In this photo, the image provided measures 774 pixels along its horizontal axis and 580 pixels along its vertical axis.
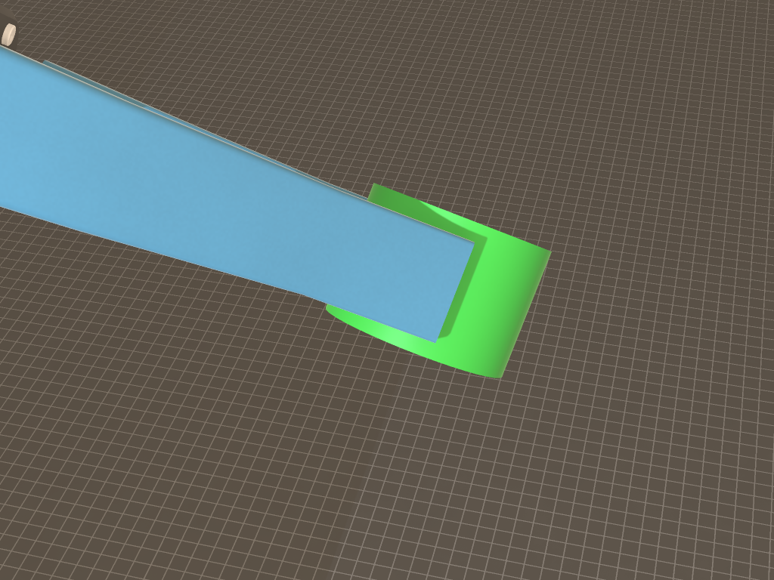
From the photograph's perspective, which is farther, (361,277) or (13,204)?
(361,277)

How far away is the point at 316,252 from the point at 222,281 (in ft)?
4.937

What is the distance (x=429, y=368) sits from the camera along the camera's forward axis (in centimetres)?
160.1

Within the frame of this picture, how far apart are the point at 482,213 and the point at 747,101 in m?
0.542

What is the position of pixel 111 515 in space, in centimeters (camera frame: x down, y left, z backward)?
(25.5, 31.1, -142.5)

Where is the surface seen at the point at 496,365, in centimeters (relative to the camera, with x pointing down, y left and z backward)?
(1.6, -2.4, -27.4)

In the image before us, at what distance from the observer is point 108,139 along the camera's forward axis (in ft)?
0.746

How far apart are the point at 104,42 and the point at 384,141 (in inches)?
23.78

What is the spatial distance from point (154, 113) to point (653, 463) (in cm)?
131.0

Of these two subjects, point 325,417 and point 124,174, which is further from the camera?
point 325,417

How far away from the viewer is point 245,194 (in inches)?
9.53

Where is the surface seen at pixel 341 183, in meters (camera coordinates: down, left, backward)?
(-0.162, 0.069, -1.917)

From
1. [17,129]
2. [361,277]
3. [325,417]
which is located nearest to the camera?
[17,129]

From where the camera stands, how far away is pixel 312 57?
2213 mm

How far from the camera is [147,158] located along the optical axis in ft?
0.759

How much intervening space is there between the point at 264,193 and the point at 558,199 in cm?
165.8

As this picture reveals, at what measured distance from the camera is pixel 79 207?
0.228 metres

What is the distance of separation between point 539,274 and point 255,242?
6.7 centimetres

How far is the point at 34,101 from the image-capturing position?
22.4 cm

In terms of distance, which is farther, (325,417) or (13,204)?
(325,417)

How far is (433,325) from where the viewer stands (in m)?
0.258

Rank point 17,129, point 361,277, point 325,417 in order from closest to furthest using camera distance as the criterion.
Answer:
point 17,129, point 361,277, point 325,417

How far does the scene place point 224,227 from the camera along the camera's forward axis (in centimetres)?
24.2
